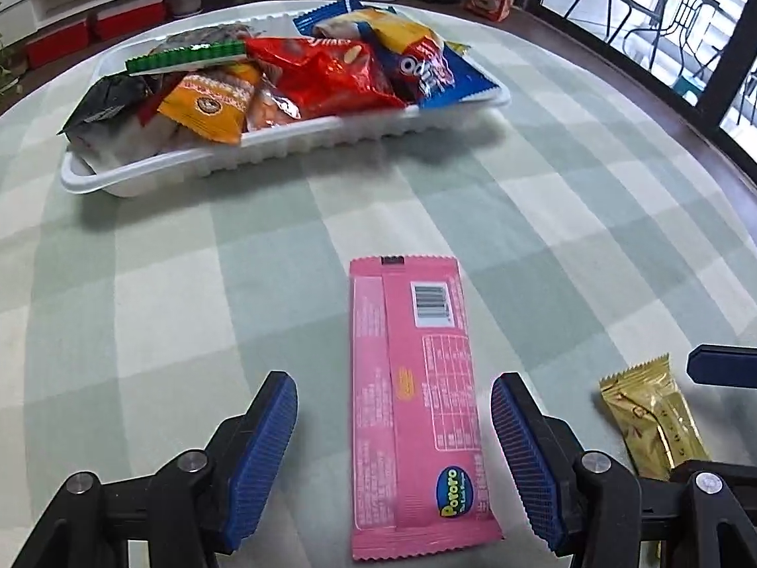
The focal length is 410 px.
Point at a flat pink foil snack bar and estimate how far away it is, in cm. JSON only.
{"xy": [416, 403], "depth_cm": 14.6}
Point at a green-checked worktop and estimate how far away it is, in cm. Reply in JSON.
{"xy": [75, 317], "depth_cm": 15.4}
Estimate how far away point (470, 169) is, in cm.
25.4
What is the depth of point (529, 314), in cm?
18.9
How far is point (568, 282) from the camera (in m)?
0.20
